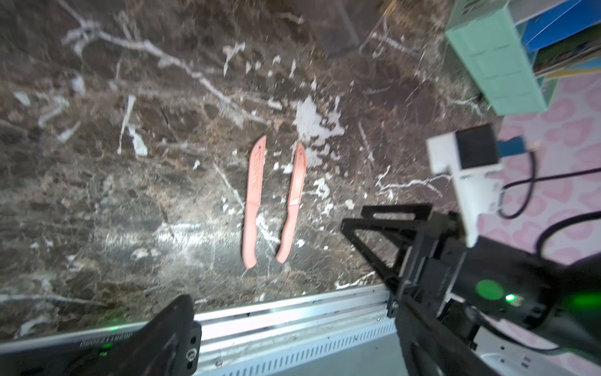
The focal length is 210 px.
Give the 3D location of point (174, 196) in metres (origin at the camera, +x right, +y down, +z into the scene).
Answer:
(-0.146, 0.009, 0.240)

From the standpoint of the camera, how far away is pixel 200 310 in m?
0.281

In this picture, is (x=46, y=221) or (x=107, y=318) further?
(x=107, y=318)

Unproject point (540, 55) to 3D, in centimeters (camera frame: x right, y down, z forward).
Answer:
(48.0, -24.8, 43.9)

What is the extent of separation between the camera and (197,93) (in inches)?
9.16

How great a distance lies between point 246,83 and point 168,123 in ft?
0.324

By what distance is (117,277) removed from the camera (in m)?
0.227

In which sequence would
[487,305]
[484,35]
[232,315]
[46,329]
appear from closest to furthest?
[487,305] < [46,329] < [232,315] < [484,35]

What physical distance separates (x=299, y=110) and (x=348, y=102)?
89 millimetres

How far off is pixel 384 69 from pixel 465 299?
326 millimetres

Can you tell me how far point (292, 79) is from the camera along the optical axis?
28.3 centimetres

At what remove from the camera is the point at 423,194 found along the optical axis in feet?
1.599

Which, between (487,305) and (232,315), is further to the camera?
(232,315)

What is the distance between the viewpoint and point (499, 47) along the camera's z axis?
40.5 cm

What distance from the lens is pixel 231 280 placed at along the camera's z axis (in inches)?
11.59

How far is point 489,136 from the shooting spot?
0.543 feet

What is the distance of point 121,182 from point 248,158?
136 mm

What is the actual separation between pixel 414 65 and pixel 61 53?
1.581ft

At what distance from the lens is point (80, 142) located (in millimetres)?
193

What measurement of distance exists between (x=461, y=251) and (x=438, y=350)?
14.0 centimetres

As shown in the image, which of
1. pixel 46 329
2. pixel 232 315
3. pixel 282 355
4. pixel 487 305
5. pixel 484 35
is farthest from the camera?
pixel 484 35

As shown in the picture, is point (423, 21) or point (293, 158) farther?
point (423, 21)

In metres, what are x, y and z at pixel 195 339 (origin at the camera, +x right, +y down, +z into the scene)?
(-0.140, 0.189, 0.277)
